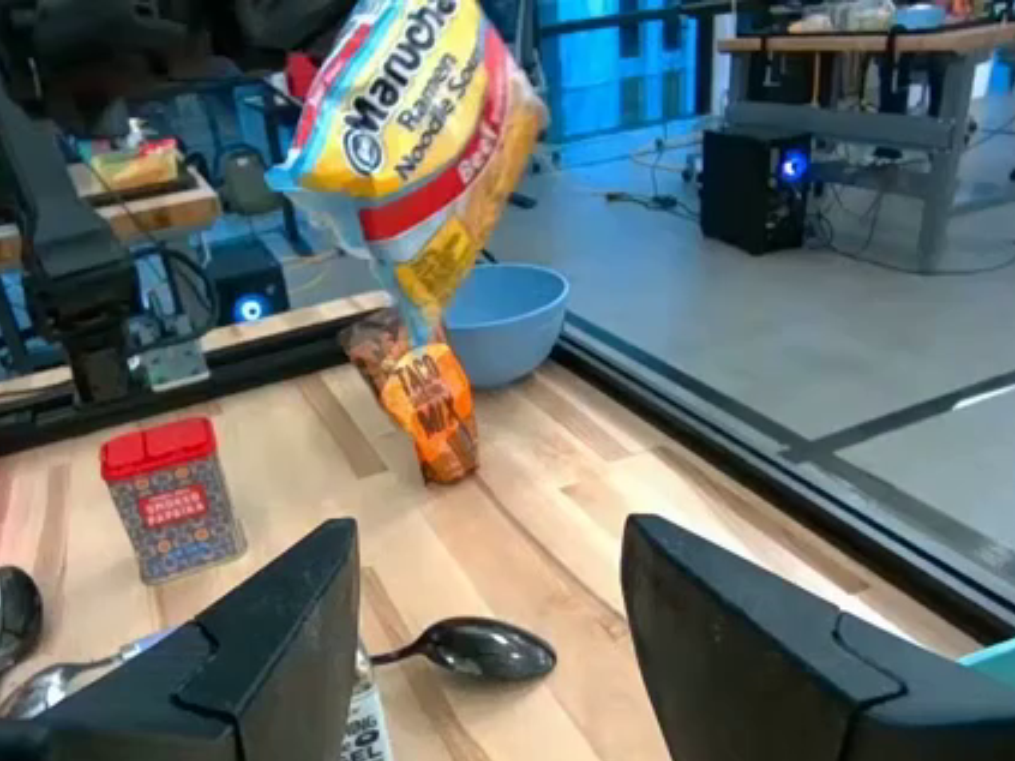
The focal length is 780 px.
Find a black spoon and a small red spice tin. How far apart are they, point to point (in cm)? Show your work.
Black spoon: at (1, 615), depth: about 42.5 cm
Small red spice tin: at (161, 471), depth: about 44.5 cm
Gap in the image plane: about 11.3 cm
Depth gap = 44.5 - 42.5 = 2.0 cm
Straight-line distance = sqrt(gap in the image plane^2 + depth gap^2) = sqrt(11.3^2 + 2.0^2) = 11.5 cm
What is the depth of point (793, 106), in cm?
323.5
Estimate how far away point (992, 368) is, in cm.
232.4
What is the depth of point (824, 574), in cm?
40.7
